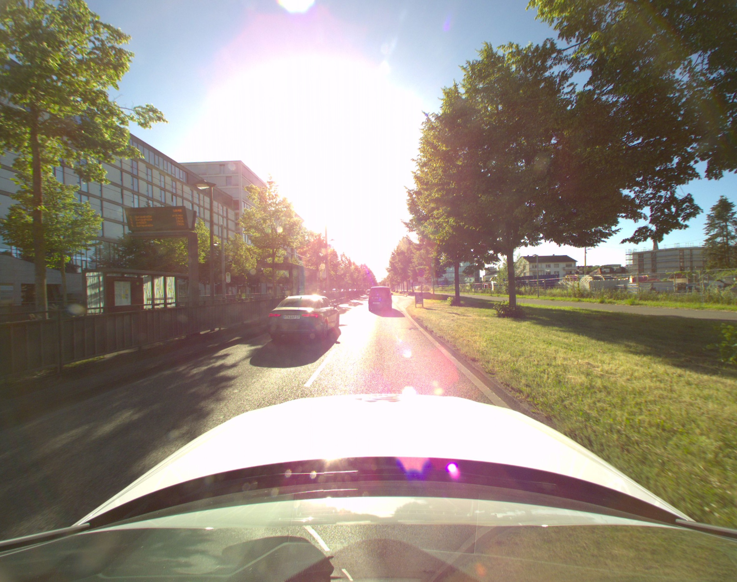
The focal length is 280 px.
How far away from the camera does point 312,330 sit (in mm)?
7607

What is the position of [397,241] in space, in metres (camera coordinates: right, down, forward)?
(5.51, -11.16, 64.58)

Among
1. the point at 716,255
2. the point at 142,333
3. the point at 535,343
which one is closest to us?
the point at 142,333

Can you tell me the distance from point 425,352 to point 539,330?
4.37m

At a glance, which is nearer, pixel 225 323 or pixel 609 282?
pixel 225 323

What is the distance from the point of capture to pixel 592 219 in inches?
328

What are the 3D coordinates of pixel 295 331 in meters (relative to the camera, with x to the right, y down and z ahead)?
(-2.10, 1.11, 7.42)

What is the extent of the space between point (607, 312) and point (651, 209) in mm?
7954

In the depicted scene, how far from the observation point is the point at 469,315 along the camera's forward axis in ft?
43.9

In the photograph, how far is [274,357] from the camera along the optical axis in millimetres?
6346

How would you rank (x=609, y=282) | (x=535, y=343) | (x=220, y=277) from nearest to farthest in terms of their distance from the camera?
1. (x=535, y=343)
2. (x=609, y=282)
3. (x=220, y=277)

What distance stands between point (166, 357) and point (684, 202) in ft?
38.7

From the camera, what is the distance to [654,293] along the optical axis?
1751cm

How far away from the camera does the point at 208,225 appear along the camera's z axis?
837cm

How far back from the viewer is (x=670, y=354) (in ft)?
17.6

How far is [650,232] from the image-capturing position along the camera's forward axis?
692 cm

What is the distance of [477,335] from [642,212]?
213 inches

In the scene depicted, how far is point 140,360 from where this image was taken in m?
5.55

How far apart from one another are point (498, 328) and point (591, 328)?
3.19 m

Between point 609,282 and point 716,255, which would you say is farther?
point 716,255

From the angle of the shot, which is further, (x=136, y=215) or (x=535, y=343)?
(x=136, y=215)

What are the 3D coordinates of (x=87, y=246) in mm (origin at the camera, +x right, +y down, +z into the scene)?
(-15580, -2315, 15001)

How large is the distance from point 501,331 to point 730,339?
442cm
